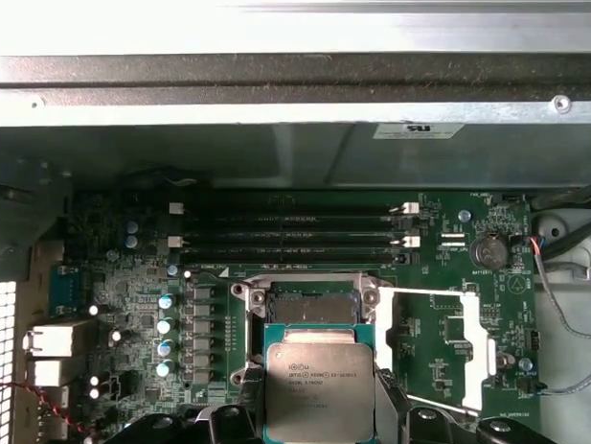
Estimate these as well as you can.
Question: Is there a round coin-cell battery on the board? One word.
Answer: Yes

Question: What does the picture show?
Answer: A gripper holds a processor over the socket area of a green motherboard inside a metal computer case.

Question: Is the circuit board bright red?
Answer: No, it's green.

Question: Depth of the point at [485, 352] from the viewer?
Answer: 18.6 centimeters

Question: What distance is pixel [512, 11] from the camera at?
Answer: 10.0 centimeters

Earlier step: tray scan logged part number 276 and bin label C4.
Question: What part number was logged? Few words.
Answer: Part number 276

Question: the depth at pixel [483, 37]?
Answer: 9.8 centimeters

